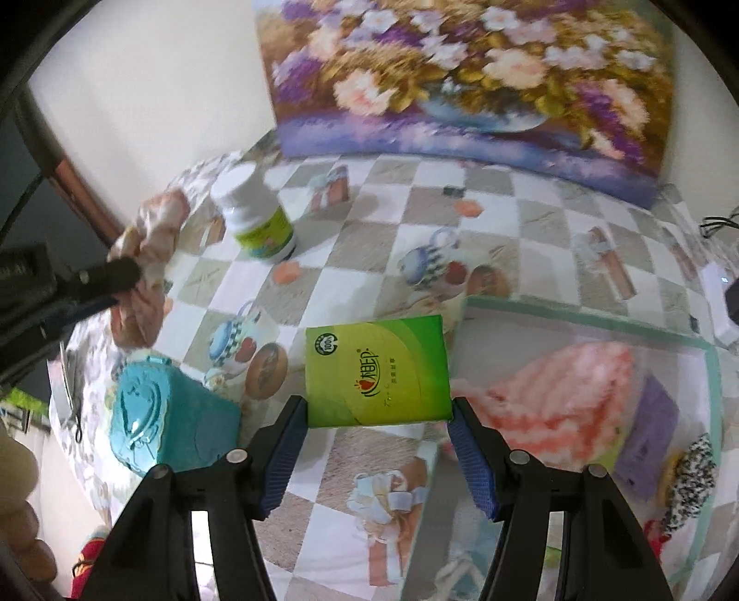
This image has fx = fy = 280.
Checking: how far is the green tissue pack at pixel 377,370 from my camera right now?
117 millimeters.
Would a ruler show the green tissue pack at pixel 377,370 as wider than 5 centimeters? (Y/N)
Y.
